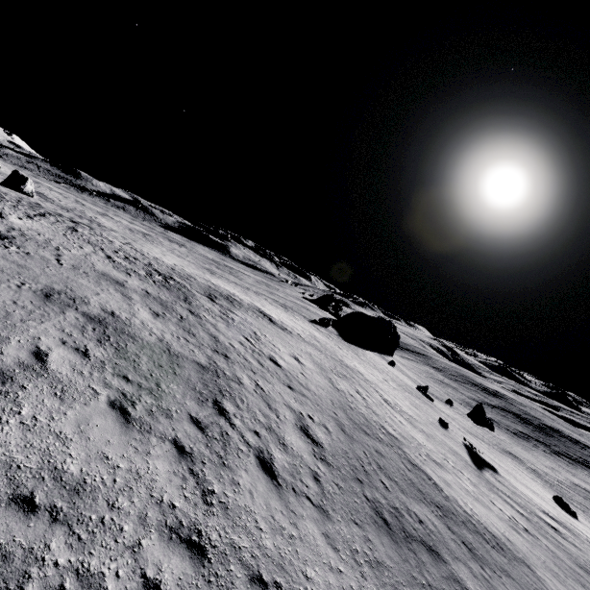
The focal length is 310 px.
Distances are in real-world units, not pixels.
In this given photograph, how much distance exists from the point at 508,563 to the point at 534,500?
1810cm

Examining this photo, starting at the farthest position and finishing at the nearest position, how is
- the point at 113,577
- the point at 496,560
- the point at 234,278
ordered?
the point at 234,278 → the point at 496,560 → the point at 113,577

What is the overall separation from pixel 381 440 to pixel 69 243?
2027cm

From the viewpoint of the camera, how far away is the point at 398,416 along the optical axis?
2141cm

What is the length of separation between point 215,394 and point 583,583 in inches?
727

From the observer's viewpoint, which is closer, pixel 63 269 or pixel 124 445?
pixel 124 445

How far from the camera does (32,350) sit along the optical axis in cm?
755

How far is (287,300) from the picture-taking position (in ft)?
200

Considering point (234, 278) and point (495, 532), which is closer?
point (495, 532)

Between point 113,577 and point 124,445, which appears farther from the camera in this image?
point 124,445

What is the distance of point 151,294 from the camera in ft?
54.1

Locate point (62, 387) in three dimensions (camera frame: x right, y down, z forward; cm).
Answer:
(-528, 213, 706)

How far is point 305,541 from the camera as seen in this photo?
23.4ft

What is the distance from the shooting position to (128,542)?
5.02m

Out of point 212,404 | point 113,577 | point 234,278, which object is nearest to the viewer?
point 113,577

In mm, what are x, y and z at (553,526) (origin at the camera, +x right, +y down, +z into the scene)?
(16875, 15082, 19813)

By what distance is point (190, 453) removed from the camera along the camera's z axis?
7.52 metres

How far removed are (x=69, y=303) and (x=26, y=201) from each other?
980 inches

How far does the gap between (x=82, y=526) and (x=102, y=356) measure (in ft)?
16.6

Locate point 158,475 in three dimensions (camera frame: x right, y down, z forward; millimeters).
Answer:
(-2853, 3775, 6444)

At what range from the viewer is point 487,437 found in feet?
153

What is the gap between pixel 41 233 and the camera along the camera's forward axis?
56.2 ft

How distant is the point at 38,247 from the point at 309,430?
15.1 metres
